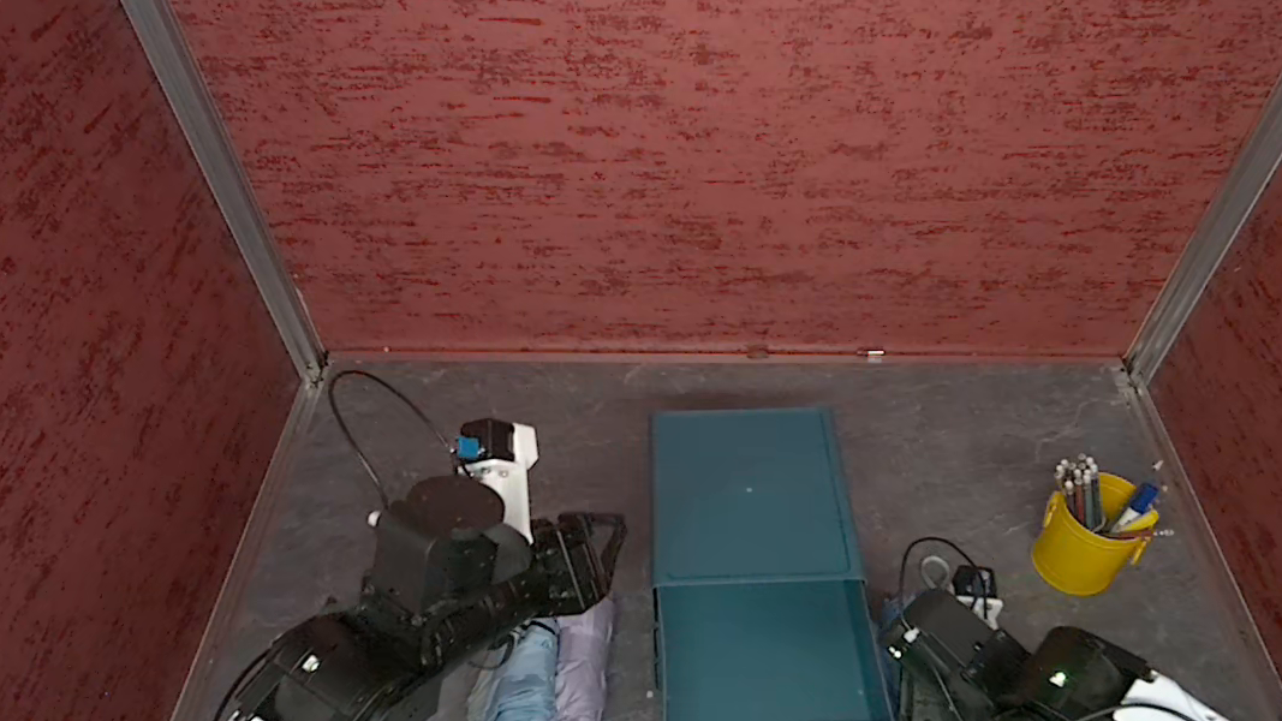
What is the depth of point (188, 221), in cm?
97.6
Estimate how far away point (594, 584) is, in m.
0.617
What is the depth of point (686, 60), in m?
0.926
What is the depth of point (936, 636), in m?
0.600
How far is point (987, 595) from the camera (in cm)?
71.2
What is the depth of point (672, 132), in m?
0.995
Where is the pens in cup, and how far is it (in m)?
(1079, 476), 0.894 m
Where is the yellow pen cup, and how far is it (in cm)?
(1080, 559), 95.1 cm
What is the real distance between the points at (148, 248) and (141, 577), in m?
0.341
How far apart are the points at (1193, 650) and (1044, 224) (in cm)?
53.4
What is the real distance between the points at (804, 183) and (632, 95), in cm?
23.2
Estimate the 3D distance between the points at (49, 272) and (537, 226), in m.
0.512
